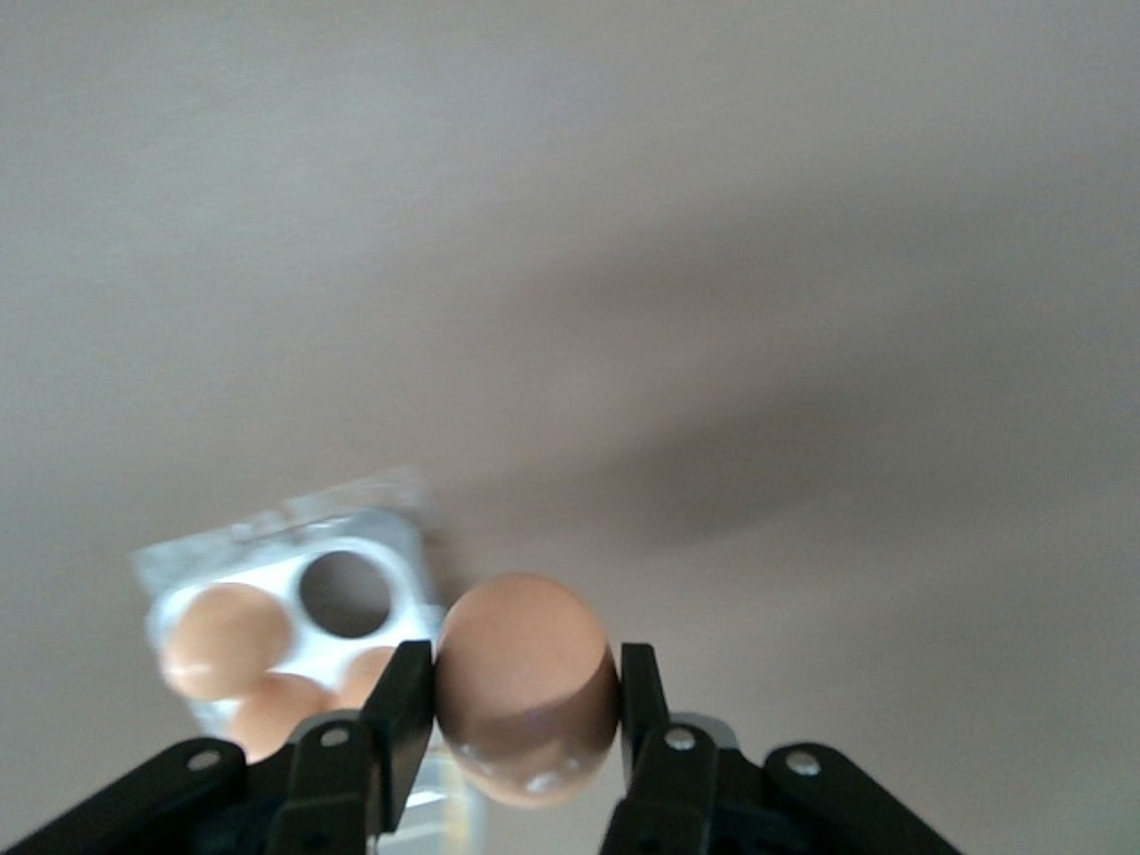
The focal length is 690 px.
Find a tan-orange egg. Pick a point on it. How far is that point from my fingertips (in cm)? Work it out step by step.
Where the fingertips would meet: pixel (528, 681), depth ≈ 16.4 cm
Tan-orange egg: pixel (524, 663), depth ≈ 14.3 cm
Ahead = object depth − fingertip depth = 14.3 − 16.4 = -2.1 cm
Right of the fingertips ≈ 0.0 cm
Down from the fingertips ≈ -1.1 cm
Total distance = √(ahead² + right² + down²) = √((-2.1)² + 0.0² + (-1.1)²) = 2.4 cm
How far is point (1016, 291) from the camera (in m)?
0.26
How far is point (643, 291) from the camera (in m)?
0.26
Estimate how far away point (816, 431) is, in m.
0.28
